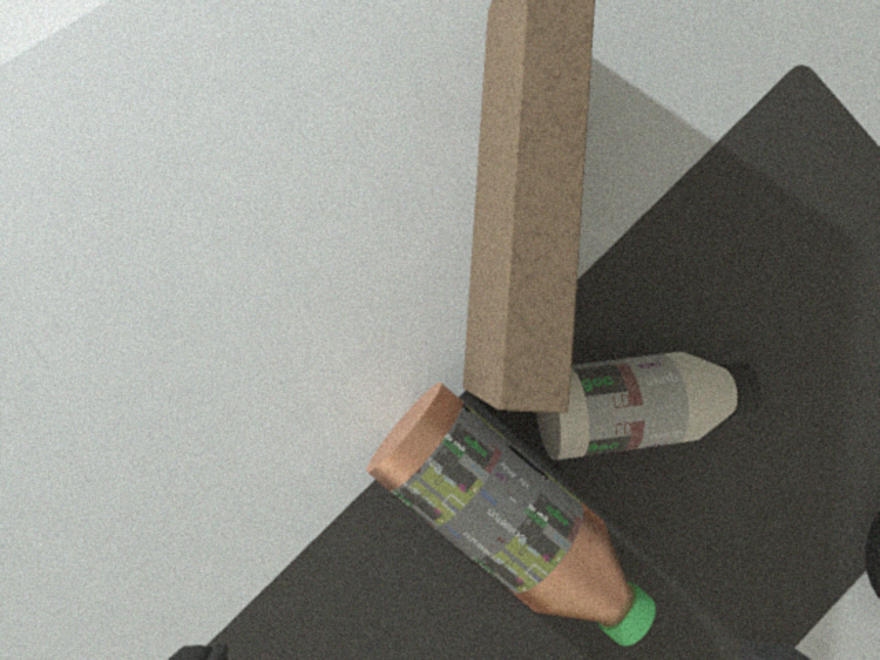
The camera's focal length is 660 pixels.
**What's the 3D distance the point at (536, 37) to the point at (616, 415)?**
around 18.4 centimeters

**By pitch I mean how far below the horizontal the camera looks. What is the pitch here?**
around 84 deg

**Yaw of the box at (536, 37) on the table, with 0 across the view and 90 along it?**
around 86 deg

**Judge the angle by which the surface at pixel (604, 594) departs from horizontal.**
around 28 deg

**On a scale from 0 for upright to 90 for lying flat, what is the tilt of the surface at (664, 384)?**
around 63 deg

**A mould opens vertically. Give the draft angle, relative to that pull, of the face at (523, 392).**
around 90 deg

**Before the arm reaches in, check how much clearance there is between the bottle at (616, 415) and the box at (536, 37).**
around 1.0 centimeters

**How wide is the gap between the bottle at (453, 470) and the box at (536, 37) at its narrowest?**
around 0.6 centimeters

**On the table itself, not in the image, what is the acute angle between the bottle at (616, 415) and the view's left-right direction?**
around 7 deg

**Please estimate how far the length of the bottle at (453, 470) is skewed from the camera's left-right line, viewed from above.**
around 41 deg

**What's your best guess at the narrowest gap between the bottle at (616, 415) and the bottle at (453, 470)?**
around 0.8 centimeters

